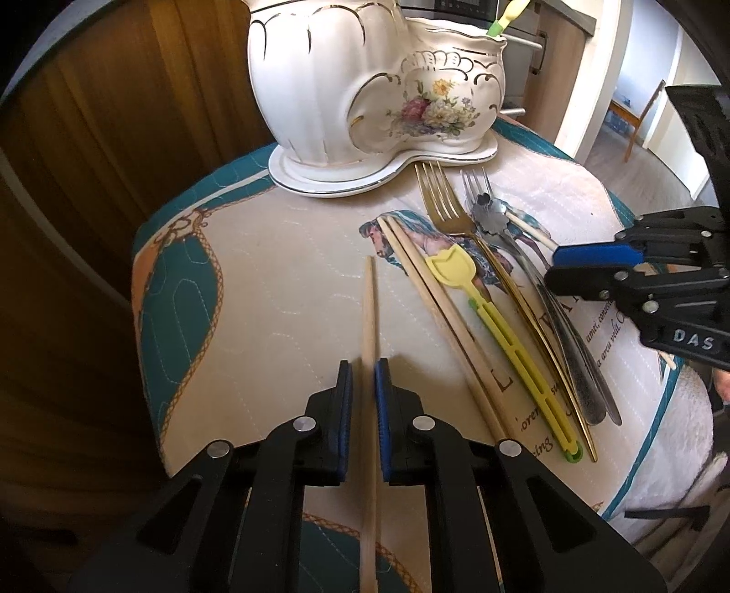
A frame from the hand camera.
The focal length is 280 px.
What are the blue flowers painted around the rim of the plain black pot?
The pot is white, with a multicoloured bouquet on its side.
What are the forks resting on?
The forks are lying on a quilted mat with a teal border.
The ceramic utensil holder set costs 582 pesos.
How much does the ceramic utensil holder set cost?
582 pesos.
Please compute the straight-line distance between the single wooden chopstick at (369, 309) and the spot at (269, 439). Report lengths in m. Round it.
0.09
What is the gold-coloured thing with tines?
A fork.
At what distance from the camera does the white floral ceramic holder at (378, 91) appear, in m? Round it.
0.11
